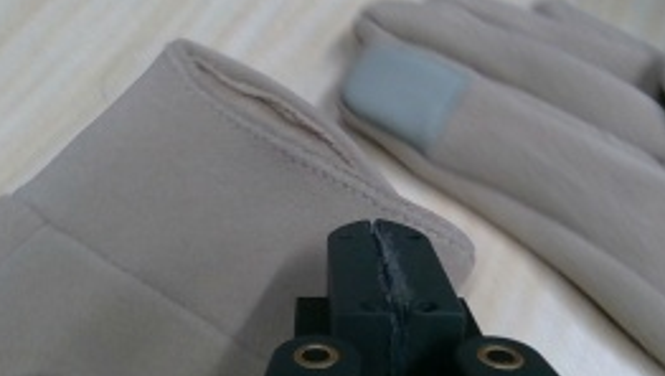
- Distance of point (247, 8) from the lens (m)? Roughly is fine.
- 0.16 m.
- Is the gap between the camera and point (557, 82) smaller than 0.07 m? Return a boolean.
- False
- Does point (224, 158) lie beyond 0.2 m of the camera? Return a boolean.
- False
- how far away is point (620, 349) from point (399, 364)
(Unit: m) Roughly is fine.
- 0.07 m.
- Could you estimate how far point (620, 92) is from the camera (m)? Roughly is fine.
- 0.13 m.
